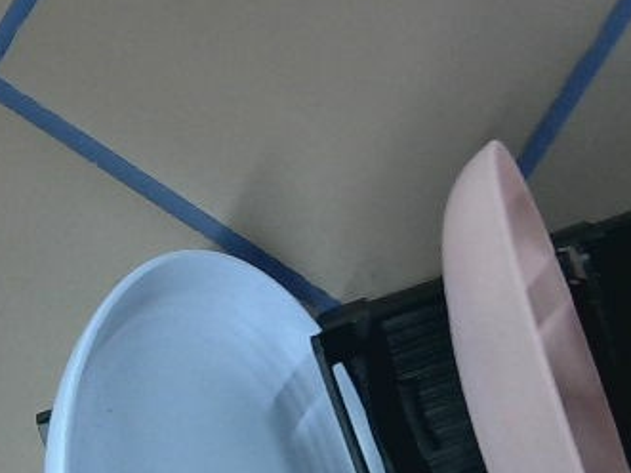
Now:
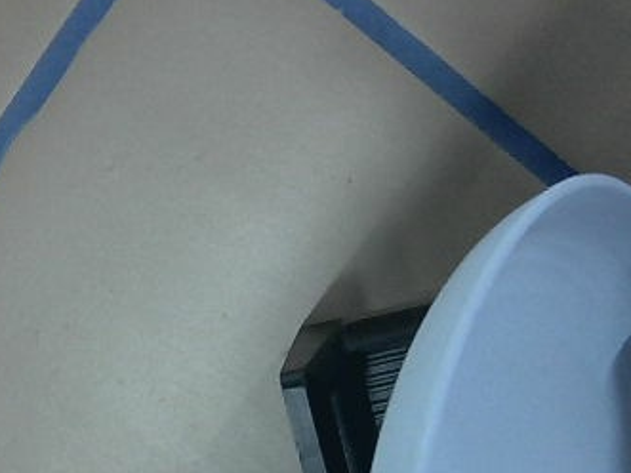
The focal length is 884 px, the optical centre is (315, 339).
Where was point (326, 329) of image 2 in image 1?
hidden
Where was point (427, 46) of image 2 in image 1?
[162, 182]
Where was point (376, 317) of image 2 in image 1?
hidden
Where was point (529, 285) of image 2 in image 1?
[195, 332]
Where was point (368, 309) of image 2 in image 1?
hidden
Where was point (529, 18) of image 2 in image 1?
[230, 157]
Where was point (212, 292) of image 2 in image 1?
[20, 375]
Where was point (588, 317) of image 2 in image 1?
[256, 355]
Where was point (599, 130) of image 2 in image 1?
[291, 231]
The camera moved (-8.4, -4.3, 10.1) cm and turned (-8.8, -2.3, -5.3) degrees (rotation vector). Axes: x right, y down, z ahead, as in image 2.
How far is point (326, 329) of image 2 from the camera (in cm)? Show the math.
In image 1: hidden, so can't triangulate
Depth by eye ≈ 30.1 cm
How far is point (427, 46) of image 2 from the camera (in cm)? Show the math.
In image 1: (162, 182)
Lens distortion: small
Corrected for the turn = (162, 182) rotated by (8.8, 2.3, 5.3) degrees = (215, 26)
Parallax in x = 215 - 427 = -212 px
Pixels from centre = 215 - 315 = -100 px
Depth = (focal length · move right - pixels from centre · move ahead) / parallax = (884 · (-8.4) - (-100) · 10.1) / (-212) = (-7425.6 - (-1010)) / (-212) = -6415.6 / (-212) = 30.3 cm
